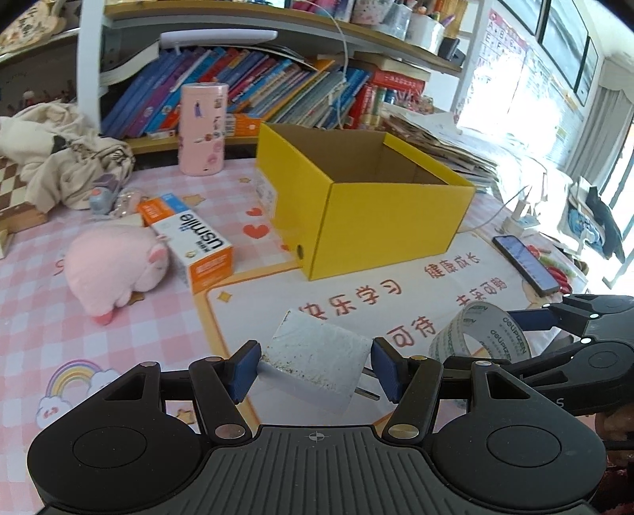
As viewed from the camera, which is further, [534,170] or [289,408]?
[534,170]

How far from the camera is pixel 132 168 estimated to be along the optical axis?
468mm

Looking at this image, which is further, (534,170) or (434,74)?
(534,170)

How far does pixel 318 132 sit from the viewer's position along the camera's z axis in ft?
1.40

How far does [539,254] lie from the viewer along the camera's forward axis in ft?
1.59

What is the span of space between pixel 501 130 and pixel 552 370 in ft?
6.11

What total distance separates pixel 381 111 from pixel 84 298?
789 millimetres

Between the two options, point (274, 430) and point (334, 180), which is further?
point (334, 180)

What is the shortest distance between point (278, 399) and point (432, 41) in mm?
834

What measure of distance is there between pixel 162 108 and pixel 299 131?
1.063ft

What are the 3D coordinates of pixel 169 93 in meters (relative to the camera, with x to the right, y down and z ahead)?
(-0.305, -0.368, 0.465)

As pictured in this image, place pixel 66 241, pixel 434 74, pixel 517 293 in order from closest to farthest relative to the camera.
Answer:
pixel 66 241 → pixel 517 293 → pixel 434 74

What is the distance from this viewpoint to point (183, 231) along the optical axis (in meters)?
0.29

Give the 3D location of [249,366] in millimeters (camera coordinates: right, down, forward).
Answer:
(-30, 40, 122)

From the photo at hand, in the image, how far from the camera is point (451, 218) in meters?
0.37

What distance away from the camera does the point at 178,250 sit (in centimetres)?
26.4

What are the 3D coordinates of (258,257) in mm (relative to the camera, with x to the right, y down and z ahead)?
(-70, -19, 341)

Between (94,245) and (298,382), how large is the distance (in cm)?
21.4

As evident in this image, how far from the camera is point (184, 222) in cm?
30.0

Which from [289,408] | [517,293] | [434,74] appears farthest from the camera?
[434,74]

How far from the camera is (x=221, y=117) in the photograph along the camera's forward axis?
1.414 ft

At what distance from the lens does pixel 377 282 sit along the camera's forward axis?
347 mm

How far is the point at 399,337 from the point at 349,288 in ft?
0.26
